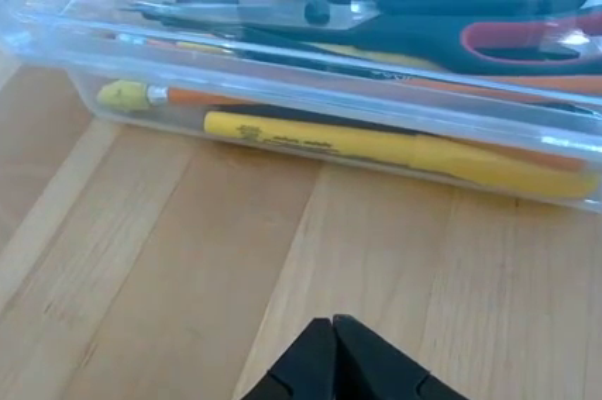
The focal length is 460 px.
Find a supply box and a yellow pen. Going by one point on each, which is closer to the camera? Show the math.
Supply box: at (539, 99), depth ≈ 12.2 cm
Yellow pen: at (422, 152), depth ≈ 14.5 cm
Depths: 12.2 < 14.5
Closer to the camera: supply box
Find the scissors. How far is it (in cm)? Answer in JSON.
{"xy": [539, 44], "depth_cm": 14.9}
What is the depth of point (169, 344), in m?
0.136
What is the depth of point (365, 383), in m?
0.072
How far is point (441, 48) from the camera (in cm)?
14.7
